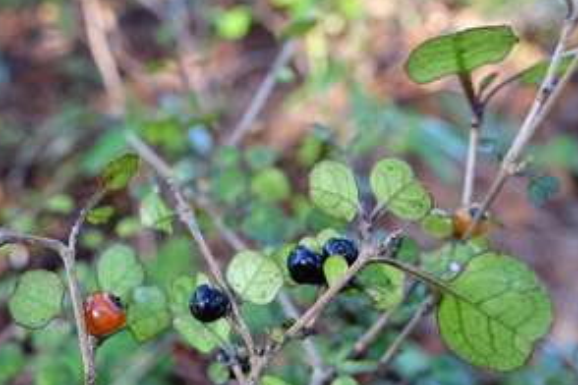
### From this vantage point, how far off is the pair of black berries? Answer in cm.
23.1 cm.

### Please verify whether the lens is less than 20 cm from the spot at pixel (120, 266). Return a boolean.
False

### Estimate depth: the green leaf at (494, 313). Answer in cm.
21.7 cm.

